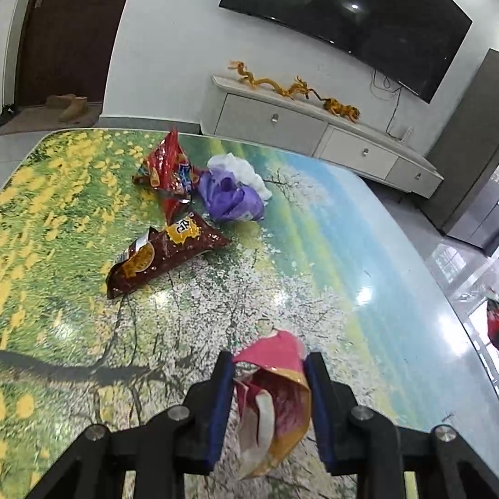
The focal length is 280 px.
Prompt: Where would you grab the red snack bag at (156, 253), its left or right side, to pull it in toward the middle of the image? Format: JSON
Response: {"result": "right"}

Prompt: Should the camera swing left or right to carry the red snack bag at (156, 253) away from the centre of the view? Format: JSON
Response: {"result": "right"}

